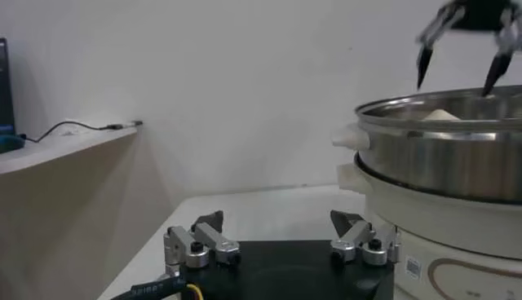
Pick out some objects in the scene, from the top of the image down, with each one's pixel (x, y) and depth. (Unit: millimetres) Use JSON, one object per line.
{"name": "black monitor", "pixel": [7, 126], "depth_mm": 669}
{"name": "stainless steel steamer basket", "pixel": [463, 143], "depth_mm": 232}
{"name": "white electric steamer pot", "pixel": [444, 169], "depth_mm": 249}

